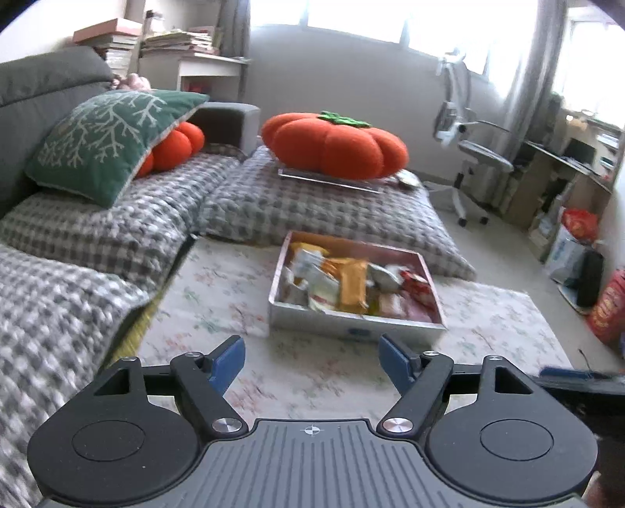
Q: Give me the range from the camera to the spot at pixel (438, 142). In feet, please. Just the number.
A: 5.4
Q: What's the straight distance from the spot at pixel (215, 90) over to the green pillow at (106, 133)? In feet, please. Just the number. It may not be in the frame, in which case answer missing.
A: 6.1
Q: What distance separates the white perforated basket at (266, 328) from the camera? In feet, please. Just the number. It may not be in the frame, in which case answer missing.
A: missing
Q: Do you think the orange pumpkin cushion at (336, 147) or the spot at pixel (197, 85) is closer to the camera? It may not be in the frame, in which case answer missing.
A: orange pumpkin cushion at (336, 147)
